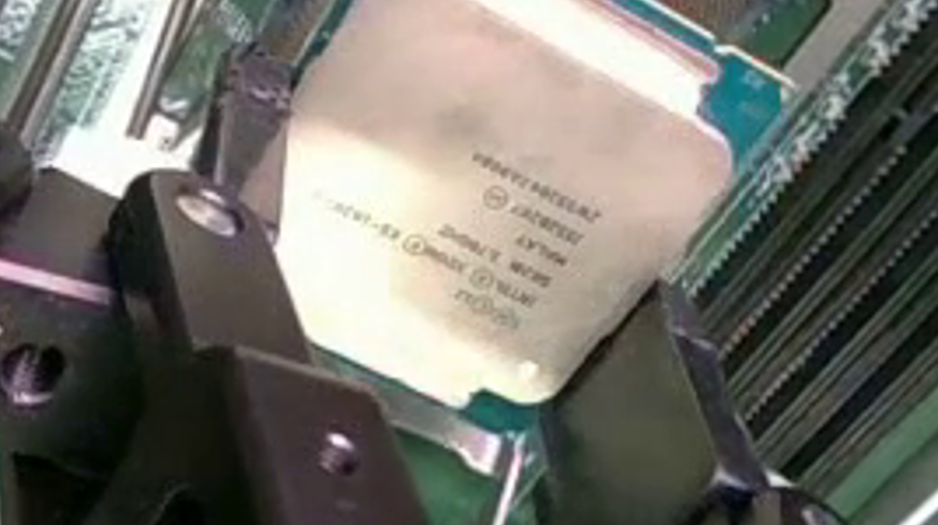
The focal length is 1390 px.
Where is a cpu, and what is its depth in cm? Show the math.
Position in the image: (502, 180)
Edges: (307, 67), (664, 274)
Size in the image = √((664 − 307)² + (274 − 67)²) = 413 px
Actual size ≈ 4.5 cm
Distance from the camera = focal length × actual size ÷ size in the image = 1390 × 4.5 ÷ 413 = 15.1 cm
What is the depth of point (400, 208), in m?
0.145
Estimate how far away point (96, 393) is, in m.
0.109
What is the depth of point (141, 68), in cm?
16.9
